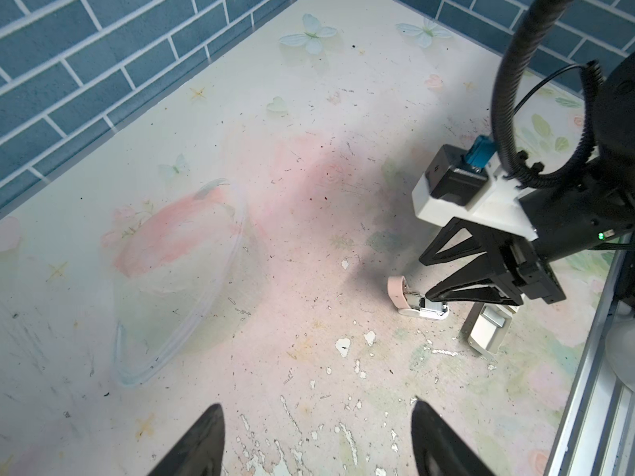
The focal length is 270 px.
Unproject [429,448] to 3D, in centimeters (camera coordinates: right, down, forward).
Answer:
(3.2, 5.6, 7.3)

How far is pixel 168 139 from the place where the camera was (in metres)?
0.426

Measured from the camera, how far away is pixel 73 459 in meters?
0.254

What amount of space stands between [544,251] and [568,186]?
0.153ft

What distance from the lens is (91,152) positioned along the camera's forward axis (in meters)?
0.407

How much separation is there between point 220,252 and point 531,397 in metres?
0.423

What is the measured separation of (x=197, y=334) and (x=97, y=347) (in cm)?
11.1

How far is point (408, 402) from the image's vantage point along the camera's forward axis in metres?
0.298

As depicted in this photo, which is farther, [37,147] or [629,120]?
[37,147]

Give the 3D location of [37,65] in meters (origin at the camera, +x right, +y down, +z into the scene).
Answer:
(-0.345, -0.198, 0.344)

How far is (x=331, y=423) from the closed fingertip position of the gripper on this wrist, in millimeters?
237

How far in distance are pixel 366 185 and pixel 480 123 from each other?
0.833ft

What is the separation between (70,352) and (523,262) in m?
0.460

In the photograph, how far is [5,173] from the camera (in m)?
0.367

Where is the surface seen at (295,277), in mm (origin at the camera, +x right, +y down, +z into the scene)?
(-29, 50, 349)

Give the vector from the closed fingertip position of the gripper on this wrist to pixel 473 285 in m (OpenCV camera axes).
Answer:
(0.147, -0.015, 0.157)

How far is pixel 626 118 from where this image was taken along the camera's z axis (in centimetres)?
14.5

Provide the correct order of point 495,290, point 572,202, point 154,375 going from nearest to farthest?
point 572,202 < point 495,290 < point 154,375

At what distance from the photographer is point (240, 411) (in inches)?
11.10

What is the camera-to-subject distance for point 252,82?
1.602 feet

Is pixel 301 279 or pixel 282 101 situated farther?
pixel 282 101

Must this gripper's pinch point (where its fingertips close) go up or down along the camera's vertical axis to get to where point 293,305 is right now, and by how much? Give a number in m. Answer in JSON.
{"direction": "down", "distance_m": 0.023}

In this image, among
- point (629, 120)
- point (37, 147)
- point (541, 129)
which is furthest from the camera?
point (541, 129)

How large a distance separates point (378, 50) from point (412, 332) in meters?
0.499

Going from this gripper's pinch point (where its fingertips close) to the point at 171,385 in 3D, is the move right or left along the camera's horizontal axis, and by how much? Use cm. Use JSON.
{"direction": "left", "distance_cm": 16.2}

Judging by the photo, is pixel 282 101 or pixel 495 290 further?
pixel 282 101

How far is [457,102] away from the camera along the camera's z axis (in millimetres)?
508
